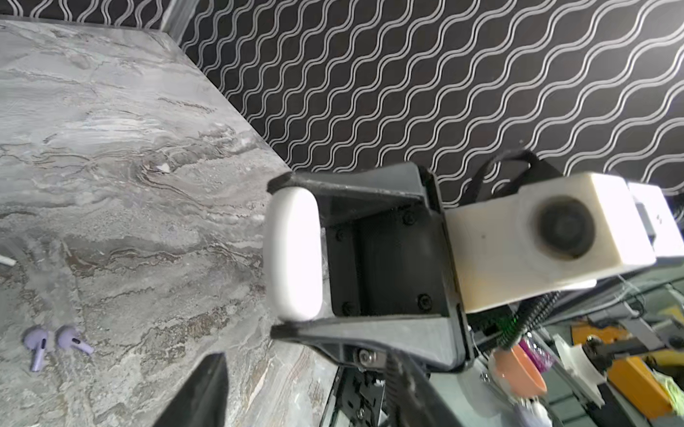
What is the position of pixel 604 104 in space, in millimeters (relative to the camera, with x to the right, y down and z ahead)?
(445, -178, 593)

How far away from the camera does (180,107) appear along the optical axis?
597mm

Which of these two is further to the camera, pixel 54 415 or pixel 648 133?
pixel 648 133

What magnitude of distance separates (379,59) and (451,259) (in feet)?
1.911

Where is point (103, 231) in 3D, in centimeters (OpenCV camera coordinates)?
(-28.9, 2.0, 36.7)

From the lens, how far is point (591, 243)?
0.124m

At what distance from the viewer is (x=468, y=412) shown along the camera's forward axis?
0.701 m

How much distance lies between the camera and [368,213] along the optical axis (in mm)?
187

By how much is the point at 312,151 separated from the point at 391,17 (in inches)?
12.51

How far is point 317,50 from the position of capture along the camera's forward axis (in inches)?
27.28

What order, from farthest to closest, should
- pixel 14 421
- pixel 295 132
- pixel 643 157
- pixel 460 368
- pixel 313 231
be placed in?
pixel 295 132 → pixel 643 157 → pixel 14 421 → pixel 460 368 → pixel 313 231

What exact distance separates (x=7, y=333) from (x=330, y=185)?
332 mm

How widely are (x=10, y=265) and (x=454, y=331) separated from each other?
0.389 meters

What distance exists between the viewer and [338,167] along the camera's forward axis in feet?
2.553

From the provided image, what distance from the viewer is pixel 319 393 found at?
0.468 meters

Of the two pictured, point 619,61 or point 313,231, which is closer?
point 313,231

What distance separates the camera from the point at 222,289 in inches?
17.53

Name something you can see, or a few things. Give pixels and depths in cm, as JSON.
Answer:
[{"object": "veined grey table", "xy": [53, 115], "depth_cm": 39.5}]
